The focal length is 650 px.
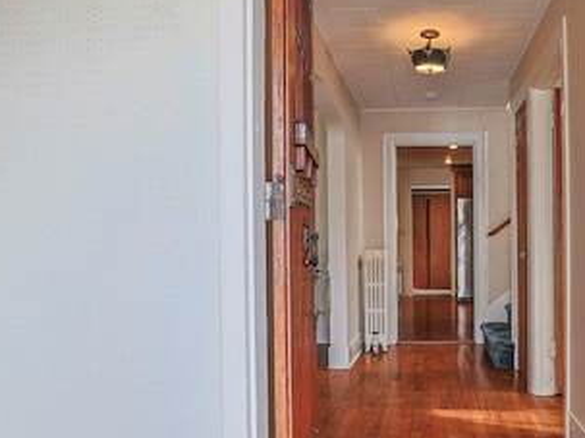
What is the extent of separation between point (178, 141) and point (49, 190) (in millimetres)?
336

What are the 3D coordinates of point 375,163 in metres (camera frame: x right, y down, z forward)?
(0.85, -0.56, 6.48)

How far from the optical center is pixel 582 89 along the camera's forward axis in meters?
2.86

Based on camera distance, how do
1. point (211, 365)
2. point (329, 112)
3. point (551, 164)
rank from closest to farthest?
point (211, 365), point (551, 164), point (329, 112)

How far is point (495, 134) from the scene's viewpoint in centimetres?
619

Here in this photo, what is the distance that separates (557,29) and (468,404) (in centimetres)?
235

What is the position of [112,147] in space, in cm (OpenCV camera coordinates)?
(-42, -17, 167)

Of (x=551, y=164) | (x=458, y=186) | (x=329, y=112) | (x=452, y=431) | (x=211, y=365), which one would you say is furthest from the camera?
(x=458, y=186)

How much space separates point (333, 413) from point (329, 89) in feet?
7.27

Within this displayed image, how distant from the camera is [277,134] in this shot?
1825mm

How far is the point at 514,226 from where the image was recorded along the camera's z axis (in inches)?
194

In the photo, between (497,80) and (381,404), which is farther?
(497,80)

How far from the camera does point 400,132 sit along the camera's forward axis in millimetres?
6427

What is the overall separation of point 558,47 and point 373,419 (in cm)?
236

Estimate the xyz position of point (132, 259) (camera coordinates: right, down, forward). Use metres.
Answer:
(-0.37, 0.10, 1.65)

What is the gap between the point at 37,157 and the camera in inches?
67.3

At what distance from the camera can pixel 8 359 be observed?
171 centimetres

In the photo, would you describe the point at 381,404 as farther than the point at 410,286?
No

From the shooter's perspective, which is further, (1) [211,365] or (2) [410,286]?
(2) [410,286]

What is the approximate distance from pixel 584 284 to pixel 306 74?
1.62m

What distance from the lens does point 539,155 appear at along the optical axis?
4097mm

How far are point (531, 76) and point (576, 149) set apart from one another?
1.39 metres

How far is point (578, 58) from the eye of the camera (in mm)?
2886
